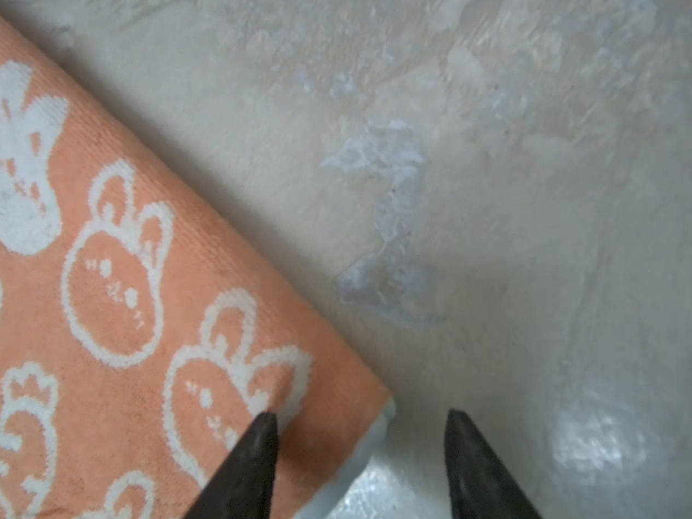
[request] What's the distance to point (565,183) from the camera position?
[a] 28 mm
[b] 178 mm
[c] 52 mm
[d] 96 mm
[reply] [d]
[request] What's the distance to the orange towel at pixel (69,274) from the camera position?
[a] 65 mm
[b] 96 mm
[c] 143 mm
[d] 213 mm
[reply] [c]
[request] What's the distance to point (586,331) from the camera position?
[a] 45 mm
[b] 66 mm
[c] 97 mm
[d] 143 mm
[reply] [c]
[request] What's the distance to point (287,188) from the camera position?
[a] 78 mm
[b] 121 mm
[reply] [b]
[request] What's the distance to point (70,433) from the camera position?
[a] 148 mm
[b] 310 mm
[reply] [a]
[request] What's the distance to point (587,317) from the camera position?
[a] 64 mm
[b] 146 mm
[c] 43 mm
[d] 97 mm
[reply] [d]
